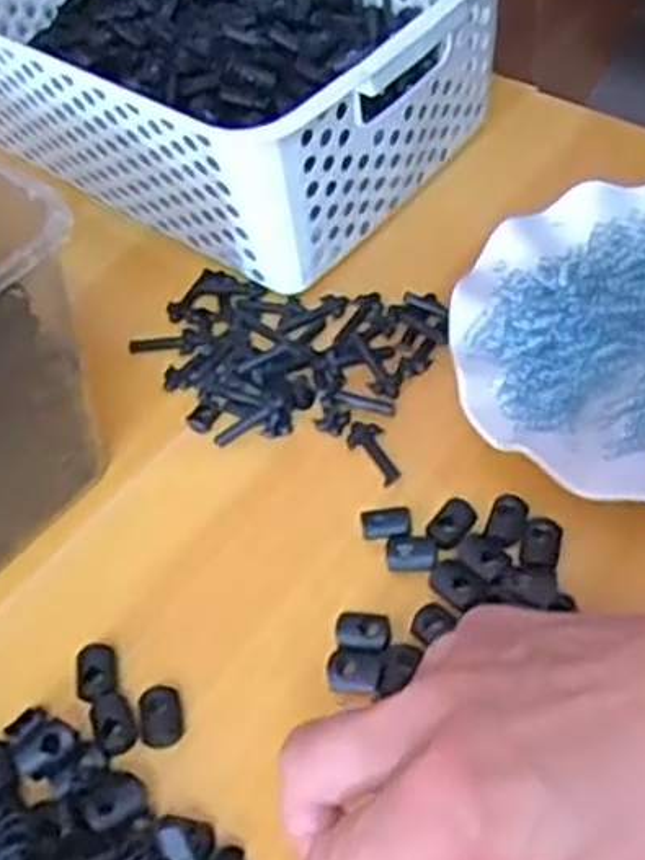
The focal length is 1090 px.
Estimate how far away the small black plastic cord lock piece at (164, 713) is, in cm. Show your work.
Opposite edges: (160, 684), (160, 750)
Actual size ~ 2.4 cm
Size in the image = 750 - 684 = 66 px
Distance = focal length * actual size / size in the image = 1090 * 2.4 / 66 = 39.6 cm
